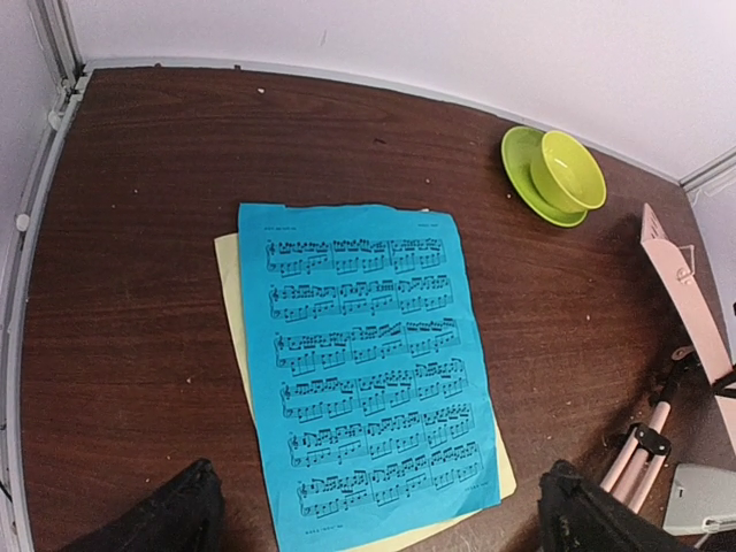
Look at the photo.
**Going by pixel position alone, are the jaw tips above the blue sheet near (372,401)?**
No.

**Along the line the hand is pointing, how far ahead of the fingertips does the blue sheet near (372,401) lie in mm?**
180 millimeters.

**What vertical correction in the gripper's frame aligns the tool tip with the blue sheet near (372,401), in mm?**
Down: 126 millimeters.

